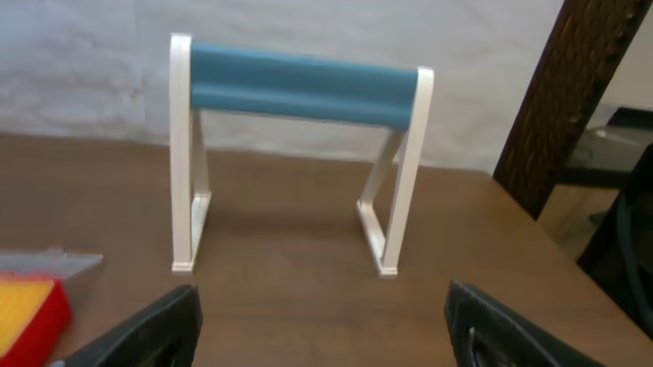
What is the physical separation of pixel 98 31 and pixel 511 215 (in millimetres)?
854

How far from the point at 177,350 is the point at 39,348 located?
348 millimetres

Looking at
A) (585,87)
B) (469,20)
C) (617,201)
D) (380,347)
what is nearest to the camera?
(380,347)

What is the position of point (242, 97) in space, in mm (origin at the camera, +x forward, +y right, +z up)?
(379, -93, 101)

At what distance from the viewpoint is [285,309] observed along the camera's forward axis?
424 mm

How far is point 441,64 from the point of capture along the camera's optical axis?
697 mm

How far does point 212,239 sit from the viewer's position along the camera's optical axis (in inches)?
19.70

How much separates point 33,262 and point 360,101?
0.453 meters

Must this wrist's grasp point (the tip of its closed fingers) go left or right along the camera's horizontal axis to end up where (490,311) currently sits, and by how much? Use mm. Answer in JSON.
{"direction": "right", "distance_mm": 39}

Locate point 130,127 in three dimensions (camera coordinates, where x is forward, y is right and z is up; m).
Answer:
(0.670, -0.392, 0.117)

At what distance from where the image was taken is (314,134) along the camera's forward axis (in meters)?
0.729

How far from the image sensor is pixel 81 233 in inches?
18.29

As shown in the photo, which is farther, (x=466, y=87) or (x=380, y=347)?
(x=466, y=87)

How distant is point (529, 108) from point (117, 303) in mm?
895

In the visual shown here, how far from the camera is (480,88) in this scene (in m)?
0.738

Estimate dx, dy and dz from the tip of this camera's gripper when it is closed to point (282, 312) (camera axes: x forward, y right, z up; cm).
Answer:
(31.9, -5.4, -12.8)

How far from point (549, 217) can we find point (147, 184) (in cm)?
104.1

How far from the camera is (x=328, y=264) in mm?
497

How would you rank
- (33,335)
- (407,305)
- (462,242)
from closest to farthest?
(33,335) → (407,305) → (462,242)

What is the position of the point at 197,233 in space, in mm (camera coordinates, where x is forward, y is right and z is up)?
(483, -184, -69)

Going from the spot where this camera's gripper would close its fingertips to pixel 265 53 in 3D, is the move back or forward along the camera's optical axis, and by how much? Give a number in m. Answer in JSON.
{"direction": "forward", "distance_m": 0.274}

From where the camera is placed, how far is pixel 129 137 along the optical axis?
26.74 inches

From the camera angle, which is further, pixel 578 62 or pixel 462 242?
pixel 578 62

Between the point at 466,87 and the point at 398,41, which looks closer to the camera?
the point at 398,41

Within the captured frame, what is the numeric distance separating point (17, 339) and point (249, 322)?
21.0 cm

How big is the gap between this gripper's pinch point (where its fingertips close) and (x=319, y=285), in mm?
379

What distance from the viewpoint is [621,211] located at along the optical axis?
0.699 meters
